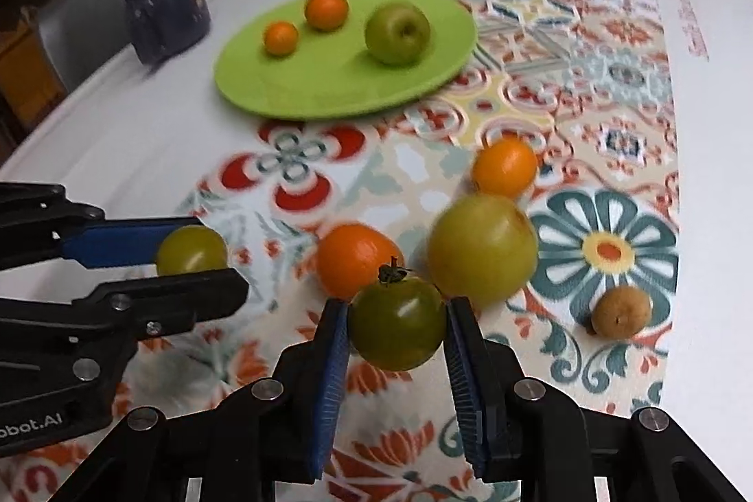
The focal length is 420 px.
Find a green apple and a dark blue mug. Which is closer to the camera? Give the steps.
Green apple: at (396, 34), depth: about 28.7 cm
Dark blue mug: at (163, 0), depth: about 34.1 cm
Depths: 28.7 < 34.1
Closer: green apple
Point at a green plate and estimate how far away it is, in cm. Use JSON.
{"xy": [331, 77], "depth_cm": 31.4}
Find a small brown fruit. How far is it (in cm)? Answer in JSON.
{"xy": [621, 313], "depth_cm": 15.6}
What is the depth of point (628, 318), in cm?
15.4
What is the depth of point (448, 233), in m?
0.172
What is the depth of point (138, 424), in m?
0.061
